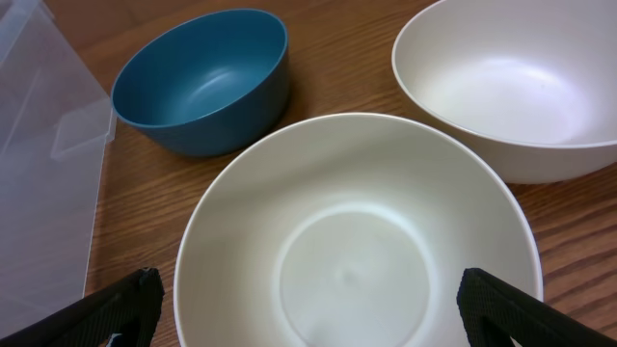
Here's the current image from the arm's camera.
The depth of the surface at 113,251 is 256 millimeters.
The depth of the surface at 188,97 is 345 millimeters.
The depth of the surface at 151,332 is 95 millimeters.
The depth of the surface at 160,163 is 307 millimeters.
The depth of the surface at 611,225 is 185 millimeters.
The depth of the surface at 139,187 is 294 millimeters.
